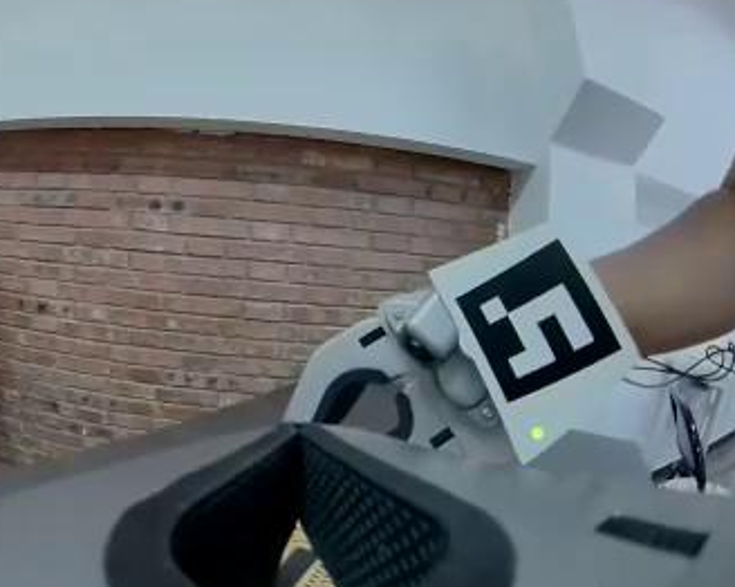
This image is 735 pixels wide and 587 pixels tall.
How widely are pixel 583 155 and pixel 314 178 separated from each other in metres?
0.82

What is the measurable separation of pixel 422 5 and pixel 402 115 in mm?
377

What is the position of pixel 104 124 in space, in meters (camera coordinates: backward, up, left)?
(-0.670, 0.462, 0.706)

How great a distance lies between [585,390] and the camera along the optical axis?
5.20 inches

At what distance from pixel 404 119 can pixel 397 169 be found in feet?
0.57

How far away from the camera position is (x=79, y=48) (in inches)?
22.27

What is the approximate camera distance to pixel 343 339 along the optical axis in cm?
19.6

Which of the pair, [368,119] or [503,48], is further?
[503,48]

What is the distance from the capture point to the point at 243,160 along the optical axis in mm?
865

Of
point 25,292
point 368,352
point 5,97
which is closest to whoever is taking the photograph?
point 368,352

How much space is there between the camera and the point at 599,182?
955 mm

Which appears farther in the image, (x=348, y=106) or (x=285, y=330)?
(x=285, y=330)

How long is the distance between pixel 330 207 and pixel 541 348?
2.873ft

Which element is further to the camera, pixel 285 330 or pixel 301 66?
pixel 285 330

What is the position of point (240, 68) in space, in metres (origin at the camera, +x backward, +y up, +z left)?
(-0.707, 0.579, 0.304)

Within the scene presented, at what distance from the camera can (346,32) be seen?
76.3 centimetres

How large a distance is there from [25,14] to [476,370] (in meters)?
1.41

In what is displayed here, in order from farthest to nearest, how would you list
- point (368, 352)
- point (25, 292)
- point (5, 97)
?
point (25, 292), point (5, 97), point (368, 352)

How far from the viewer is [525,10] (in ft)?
2.88

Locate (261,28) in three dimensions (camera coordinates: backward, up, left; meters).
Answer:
(-0.701, 0.705, 0.253)

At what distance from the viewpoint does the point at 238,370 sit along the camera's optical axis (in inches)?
37.56

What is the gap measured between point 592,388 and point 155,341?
103.4 cm

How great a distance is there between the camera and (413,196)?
101.5cm
